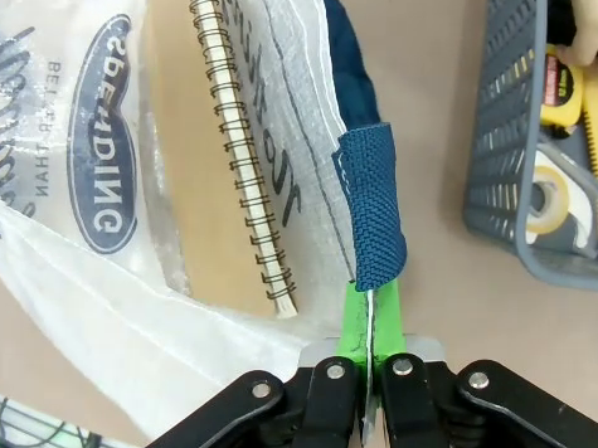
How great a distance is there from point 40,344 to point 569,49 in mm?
483

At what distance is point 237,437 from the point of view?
90mm

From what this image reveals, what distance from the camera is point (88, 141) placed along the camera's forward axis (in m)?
0.318

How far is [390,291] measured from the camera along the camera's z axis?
0.430 ft

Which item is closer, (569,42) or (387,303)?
(387,303)

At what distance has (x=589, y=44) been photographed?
23.9 cm

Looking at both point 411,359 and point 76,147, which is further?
point 76,147

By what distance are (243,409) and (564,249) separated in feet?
1.001

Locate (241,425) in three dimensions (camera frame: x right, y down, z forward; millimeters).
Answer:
(-13, 43, 91)

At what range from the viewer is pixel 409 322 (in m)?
0.324

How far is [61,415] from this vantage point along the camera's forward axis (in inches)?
14.00

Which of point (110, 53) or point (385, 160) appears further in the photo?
point (110, 53)

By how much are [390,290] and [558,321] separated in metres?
0.263

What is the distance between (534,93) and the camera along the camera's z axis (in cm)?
19.2

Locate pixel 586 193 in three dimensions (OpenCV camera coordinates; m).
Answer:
(0.222, -0.022, 0.306)

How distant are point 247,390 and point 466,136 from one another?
273 millimetres

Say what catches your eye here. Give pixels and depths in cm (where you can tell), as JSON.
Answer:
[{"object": "spiral-bound brown notebook", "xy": [207, 147]}, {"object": "grey basket", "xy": [509, 84], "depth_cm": 23.2}]

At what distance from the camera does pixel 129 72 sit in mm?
319
